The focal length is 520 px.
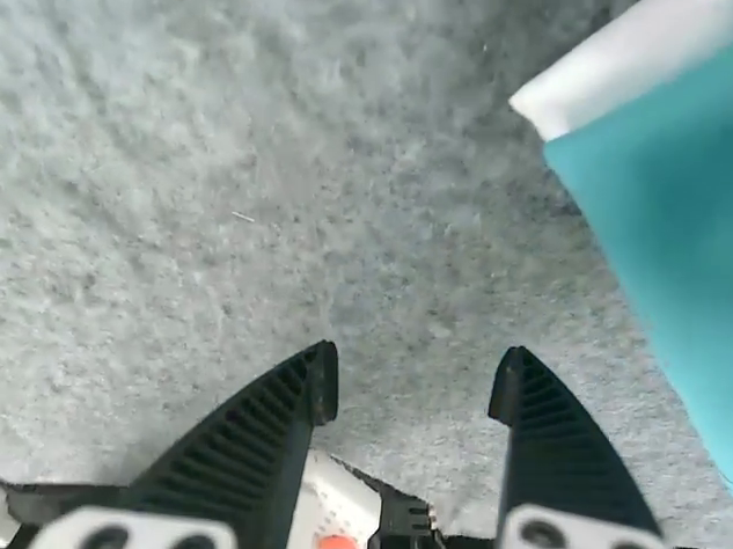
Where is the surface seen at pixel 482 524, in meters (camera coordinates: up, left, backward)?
(-0.131, -0.061, -0.279)

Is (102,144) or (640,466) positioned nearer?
(102,144)

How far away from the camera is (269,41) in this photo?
0.441ft

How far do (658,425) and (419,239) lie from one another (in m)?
0.130

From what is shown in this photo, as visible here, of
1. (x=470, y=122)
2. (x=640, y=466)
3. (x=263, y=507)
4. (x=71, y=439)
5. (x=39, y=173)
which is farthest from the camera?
(x=71, y=439)

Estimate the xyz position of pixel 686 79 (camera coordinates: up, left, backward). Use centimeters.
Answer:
(3.8, -6.2, -10.2)

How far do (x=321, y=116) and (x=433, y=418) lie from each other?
0.141 meters

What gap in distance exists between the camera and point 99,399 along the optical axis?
25.2 centimetres

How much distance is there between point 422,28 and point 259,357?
0.141 m

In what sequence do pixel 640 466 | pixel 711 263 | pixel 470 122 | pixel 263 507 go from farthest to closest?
pixel 640 466 → pixel 470 122 → pixel 711 263 → pixel 263 507

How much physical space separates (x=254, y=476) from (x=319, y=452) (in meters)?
0.173

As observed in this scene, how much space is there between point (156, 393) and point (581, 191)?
20.4cm

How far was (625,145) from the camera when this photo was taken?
0.361 feet

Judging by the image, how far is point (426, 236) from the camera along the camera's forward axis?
167 mm

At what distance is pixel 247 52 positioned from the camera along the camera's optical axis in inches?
5.39

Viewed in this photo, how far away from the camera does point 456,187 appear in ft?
0.508

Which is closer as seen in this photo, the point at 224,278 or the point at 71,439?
the point at 224,278

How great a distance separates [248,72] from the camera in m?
0.140

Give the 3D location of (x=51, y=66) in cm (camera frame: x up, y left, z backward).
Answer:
(5.8, 8.8, -14.6)

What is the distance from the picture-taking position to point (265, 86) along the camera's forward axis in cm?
14.2

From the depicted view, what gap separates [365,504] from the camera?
259 mm

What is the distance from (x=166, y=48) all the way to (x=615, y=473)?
0.141 meters

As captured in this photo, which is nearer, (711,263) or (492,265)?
(711,263)
